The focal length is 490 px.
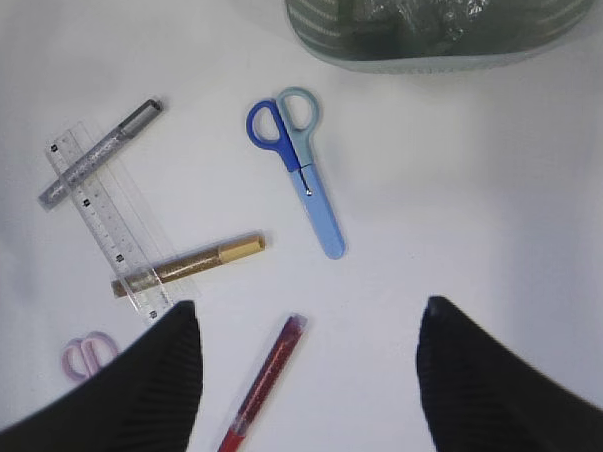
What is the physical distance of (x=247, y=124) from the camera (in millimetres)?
353

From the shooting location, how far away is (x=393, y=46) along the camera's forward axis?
1.031 ft

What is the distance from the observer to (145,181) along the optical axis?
0.386m

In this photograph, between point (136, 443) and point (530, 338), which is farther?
point (530, 338)

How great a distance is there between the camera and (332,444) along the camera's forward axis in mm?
369

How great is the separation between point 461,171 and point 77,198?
299 mm

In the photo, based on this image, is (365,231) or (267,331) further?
(267,331)

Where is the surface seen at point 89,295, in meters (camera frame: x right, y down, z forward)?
(-0.175, 0.057, 0.413)

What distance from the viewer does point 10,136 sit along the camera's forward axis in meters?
0.416

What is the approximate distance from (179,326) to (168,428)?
0.062 feet

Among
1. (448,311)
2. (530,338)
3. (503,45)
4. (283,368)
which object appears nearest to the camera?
(448,311)

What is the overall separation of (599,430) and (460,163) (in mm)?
270

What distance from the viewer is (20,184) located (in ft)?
1.374

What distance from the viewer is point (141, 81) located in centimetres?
37.7

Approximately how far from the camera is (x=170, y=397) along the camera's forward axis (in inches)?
3.82

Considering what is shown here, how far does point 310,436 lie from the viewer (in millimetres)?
373

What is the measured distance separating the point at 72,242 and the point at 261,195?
170 mm

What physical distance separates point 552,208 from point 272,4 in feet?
0.762

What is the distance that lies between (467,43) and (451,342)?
0.837 feet

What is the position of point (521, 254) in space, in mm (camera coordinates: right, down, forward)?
(142, 18, 317)

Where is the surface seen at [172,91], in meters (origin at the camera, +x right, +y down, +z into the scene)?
(-0.097, -0.102, 0.371)

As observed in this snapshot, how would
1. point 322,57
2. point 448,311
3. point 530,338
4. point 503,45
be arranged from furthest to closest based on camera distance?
point 530,338, point 503,45, point 322,57, point 448,311
